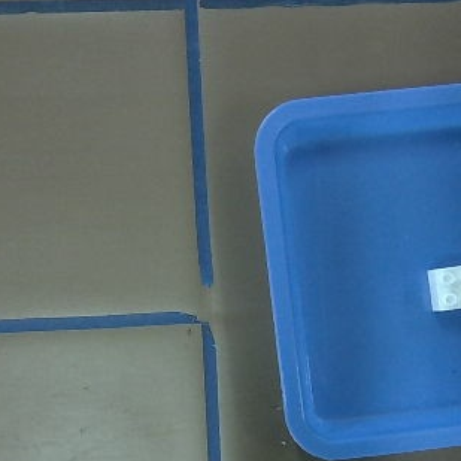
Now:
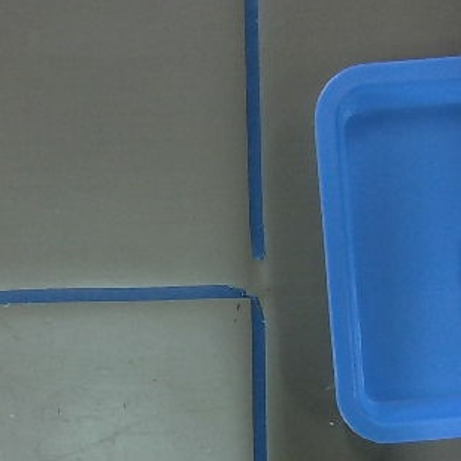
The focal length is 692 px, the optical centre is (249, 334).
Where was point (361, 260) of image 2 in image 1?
[307, 284]
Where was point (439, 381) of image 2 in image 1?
[386, 398]
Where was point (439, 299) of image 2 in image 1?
[383, 319]
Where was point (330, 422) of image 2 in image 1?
[282, 442]
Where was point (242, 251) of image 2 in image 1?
[192, 278]
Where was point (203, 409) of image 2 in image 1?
[159, 432]
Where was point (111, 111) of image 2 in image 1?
[62, 148]
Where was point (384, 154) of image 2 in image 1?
[324, 183]
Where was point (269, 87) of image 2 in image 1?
[213, 122]
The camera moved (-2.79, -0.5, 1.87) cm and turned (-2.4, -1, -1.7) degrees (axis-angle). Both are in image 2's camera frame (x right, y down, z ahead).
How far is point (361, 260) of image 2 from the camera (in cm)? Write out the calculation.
Same point in image 1: (307, 284)
Lens distortion: small
Corrected for the turn = (307, 284) rotated by (2.4, 1, 1.7) degrees = (321, 257)
Parallax in x = 321 - 361 = -40 px
Pixels from centre = 321 - 249 = 72 px
Depth = (focal length * move right - pixels from centre * move ahead) / parallax = (692 * (-2.79) - 72 * 1.87) / (-40) = (-1930.68 - 134.64) / (-40) = -2065.32 / (-40) = 51.6 cm
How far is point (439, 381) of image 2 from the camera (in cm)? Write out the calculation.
Same point in image 1: (386, 398)
Lens distortion: small
Corrected for the turn = (386, 398) rotated by (2.4, 1, 1.7) degrees = (397, 373)
Parallax in x = 397 - 439 = -42 px
Pixels from centre = 397 - 249 = 148 px
Depth = (focal length * move right - pixels from centre * move ahead) / parallax = (692 * (-2.79) - 148 * 1.87) / (-42) = (-1930.68 - 276.76) / (-42) = -2207.44 / (-42) = 52.6 cm
